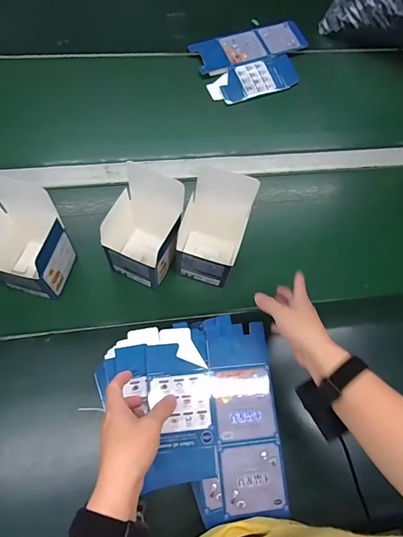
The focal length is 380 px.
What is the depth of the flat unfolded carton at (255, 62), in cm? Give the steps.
Edges: (199, 72), (307, 45)
True size ≈ 22.5 cm
Size in the image = sqrt((307 - 199)^2 + (72 - 45)^2) = 111 px
Depth = focal length * true size / size in the image = 380 * 22.5 / 111 = 77.0 cm
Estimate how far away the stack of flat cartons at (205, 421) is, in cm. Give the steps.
Edges: (179, 322), (208, 528)
True size ≈ 26.2 cm
Size in the image = sqrt((208 - 179)^2 + (528 - 322)^2) = 208 px
Depth = focal length * true size / size in the image = 380 * 26.2 / 208 = 47.9 cm
